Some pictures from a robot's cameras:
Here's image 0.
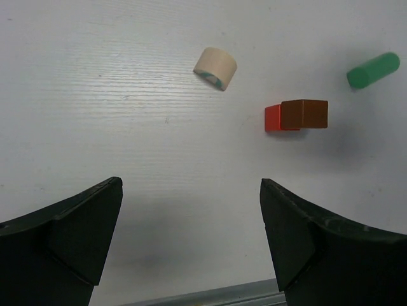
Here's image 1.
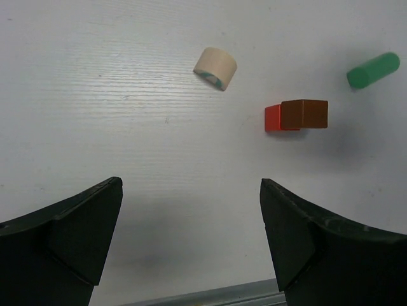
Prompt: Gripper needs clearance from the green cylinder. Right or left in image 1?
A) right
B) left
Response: B

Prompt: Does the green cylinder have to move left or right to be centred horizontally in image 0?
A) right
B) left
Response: B

